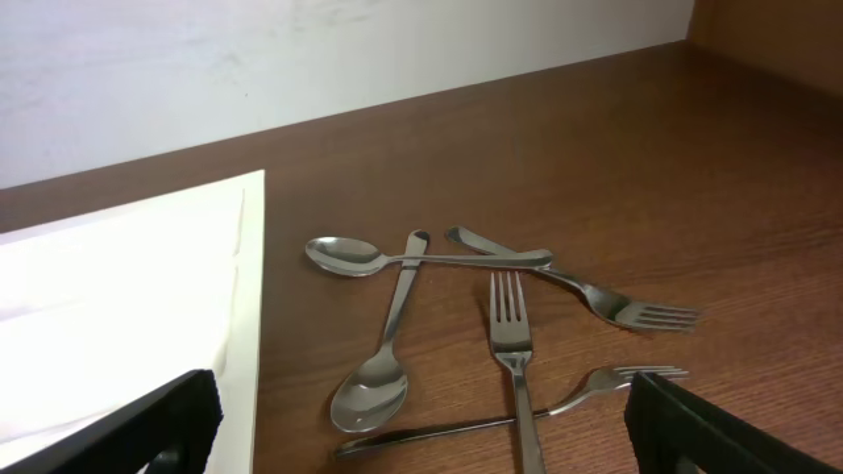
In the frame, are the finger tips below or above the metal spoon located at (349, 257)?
below

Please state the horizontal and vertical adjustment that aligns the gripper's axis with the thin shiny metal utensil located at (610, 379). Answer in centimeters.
11.2 right; 10.9 down

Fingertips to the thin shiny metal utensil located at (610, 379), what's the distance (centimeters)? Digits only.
19.8

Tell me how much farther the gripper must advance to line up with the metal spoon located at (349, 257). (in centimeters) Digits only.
24.3

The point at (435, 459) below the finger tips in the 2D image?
yes

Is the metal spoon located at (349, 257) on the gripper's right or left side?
left

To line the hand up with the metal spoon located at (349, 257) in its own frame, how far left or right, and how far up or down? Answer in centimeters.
5.8 left; 9.2 down

